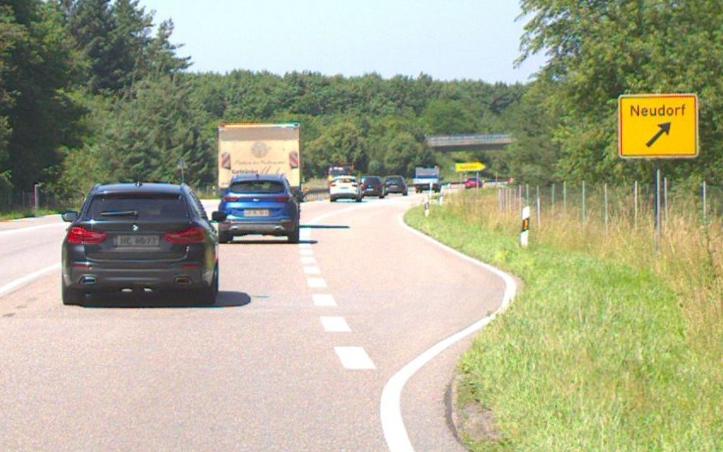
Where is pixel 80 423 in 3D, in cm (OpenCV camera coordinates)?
(-174, 122, 1815)

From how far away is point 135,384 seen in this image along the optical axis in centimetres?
2158

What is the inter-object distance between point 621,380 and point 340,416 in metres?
2.01

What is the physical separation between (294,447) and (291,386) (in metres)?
4.93

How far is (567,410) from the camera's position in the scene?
18317 millimetres

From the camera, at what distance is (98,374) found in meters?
22.4

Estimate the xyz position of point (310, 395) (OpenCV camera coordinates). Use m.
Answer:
(-0.36, 1.19, 20.75)

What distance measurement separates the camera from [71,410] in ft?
62.7

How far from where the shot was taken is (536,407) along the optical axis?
18.6m

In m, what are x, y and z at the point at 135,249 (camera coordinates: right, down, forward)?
(-2.61, 0.27, 33.96)

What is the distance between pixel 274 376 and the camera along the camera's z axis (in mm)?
22723

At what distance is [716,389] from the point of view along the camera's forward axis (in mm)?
20463

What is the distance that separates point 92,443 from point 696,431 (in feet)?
11.5

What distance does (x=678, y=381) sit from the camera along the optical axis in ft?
68.1

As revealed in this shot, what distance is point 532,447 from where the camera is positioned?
56.1ft
